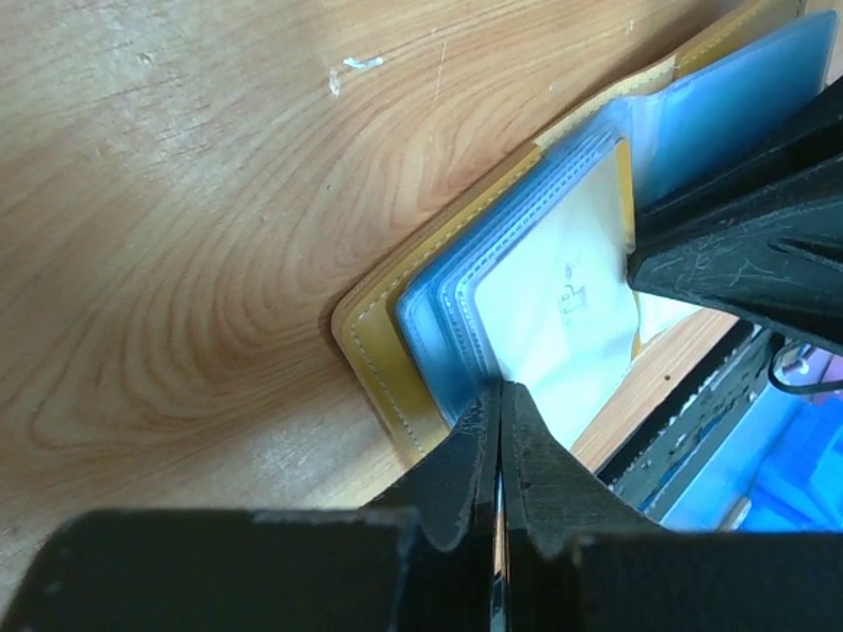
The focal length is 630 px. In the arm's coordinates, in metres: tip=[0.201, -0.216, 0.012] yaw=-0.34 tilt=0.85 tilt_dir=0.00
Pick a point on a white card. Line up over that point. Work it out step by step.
White card: pixel (553, 314)
Where the gripper would land: (467, 371)
Error right in the picture ~ 0.017 m
Error up in the picture ~ 0.014 m
Picture right, in the arm's axes = (cos(yaw), sin(yaw)) = (cos(-0.34), sin(-0.34)) = (0.943, -0.333)
Picture up, in the arm's axes = (-sin(yaw), cos(yaw)) = (0.333, 0.943)
Move = error right * picture right + error up * picture up = 0.017 * (0.943, -0.333) + 0.014 * (0.333, 0.943) = (0.021, 0.008) m
New position = tip + move = (0.201, -0.216) + (0.021, 0.008) = (0.222, -0.208) m
Length of the move = sqrt(0.021**2 + 0.008**2) = 0.022 m
Lined up to begin with (within 0.02 m)? 0.022 >= 0.02, so no
